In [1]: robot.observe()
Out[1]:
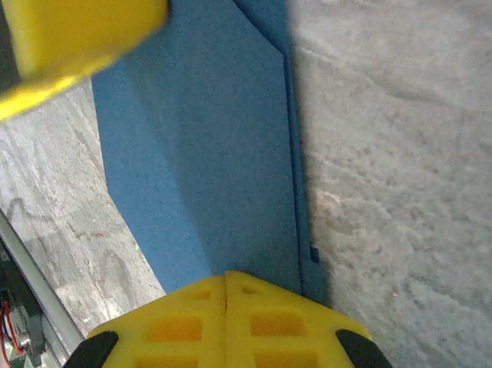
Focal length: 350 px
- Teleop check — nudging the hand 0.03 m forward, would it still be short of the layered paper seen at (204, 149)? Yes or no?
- no
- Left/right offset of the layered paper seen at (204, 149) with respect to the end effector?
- 0.006 m left
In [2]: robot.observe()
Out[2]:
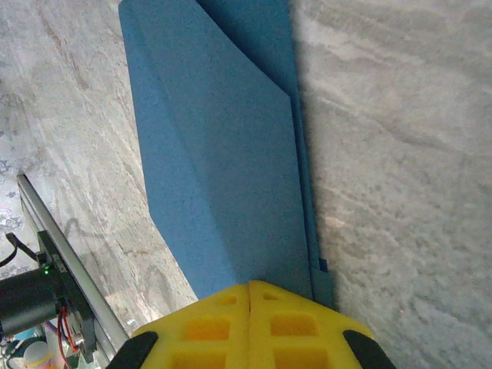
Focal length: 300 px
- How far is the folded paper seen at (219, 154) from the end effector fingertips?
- approx. 0.046 m
